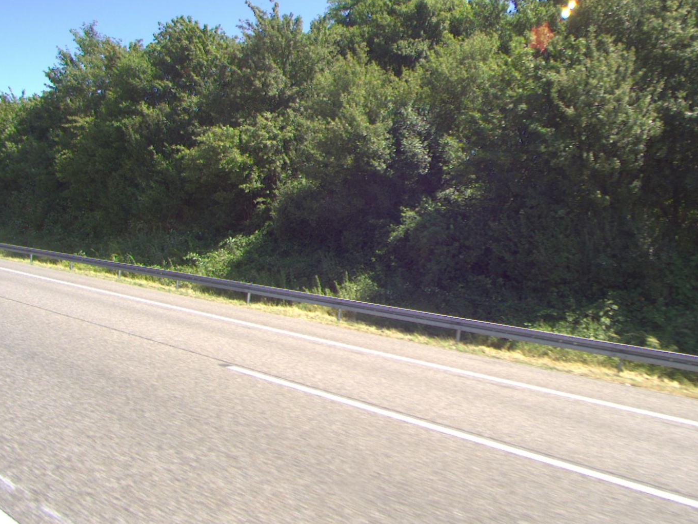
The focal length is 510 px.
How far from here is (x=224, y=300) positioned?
18470mm

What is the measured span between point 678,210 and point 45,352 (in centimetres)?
1861

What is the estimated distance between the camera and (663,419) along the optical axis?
23.1 feet

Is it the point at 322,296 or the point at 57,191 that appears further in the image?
the point at 57,191

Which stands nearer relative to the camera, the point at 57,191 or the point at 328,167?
the point at 328,167

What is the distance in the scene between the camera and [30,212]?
120ft

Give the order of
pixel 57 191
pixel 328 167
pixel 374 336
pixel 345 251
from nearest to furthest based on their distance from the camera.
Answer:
pixel 374 336 → pixel 328 167 → pixel 345 251 → pixel 57 191

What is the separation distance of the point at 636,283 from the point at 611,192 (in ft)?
9.62

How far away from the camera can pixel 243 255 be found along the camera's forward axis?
80.0 feet

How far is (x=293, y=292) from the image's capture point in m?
19.8

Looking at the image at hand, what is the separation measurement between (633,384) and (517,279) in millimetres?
7267

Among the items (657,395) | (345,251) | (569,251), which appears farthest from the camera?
(345,251)

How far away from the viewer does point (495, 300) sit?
54.1 feet

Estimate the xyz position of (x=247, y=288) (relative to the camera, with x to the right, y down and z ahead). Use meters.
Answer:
(-3.50, 0.91, 17.98)

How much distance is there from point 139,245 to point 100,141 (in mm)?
8013

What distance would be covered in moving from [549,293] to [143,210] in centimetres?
2232

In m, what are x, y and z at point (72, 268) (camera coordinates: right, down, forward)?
(-14.34, 0.36, 27.83)

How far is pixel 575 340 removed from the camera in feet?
37.1

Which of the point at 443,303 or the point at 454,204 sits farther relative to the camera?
the point at 454,204

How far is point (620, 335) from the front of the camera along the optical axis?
45.6 ft

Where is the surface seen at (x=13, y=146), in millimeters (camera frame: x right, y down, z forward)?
(-23206, -7670, 37741)

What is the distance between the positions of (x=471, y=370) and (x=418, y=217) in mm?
10356

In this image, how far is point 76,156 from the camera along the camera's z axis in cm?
3148
